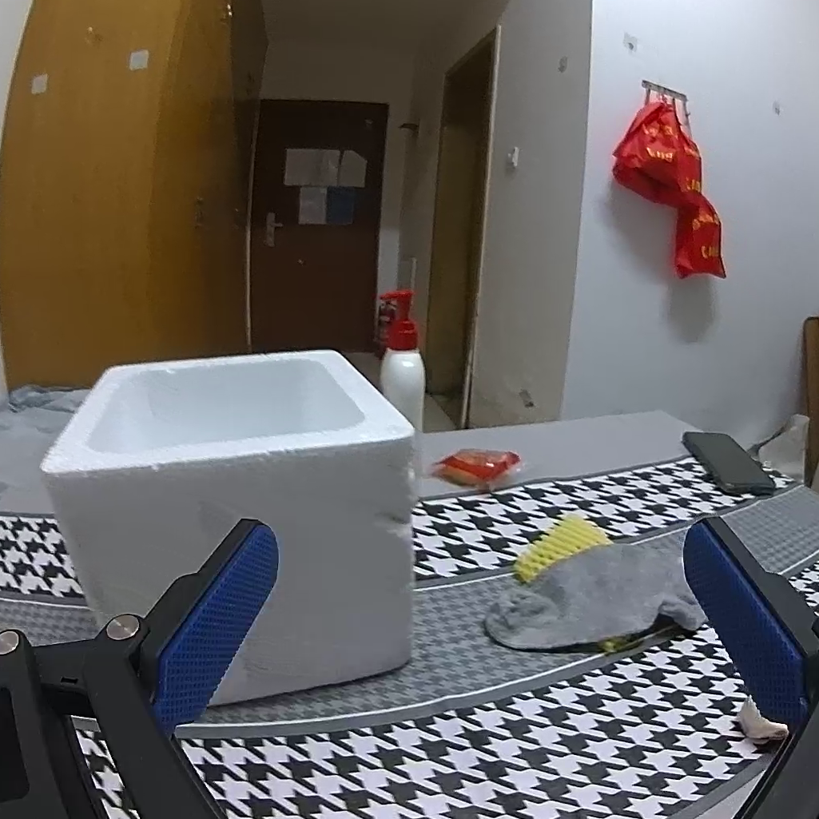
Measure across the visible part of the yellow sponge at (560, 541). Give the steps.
Real size ~ 6.9 cm
Edges: (514, 563), (595, 525)
Apparent size = sqrt((595 - 514)**2 + (563 - 525)**2) = 89 px
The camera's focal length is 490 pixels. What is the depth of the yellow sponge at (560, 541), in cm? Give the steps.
Distance = focal length * real size / apparent size = 490 * 6.9 / 89 = 38.0 cm
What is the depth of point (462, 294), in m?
2.90
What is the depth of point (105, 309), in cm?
110.0
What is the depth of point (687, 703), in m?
0.23
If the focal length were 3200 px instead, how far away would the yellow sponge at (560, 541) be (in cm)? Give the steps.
Distance = focal length * real size / apparent size = 3200 * 6.9 / 89 = 248.1 cm
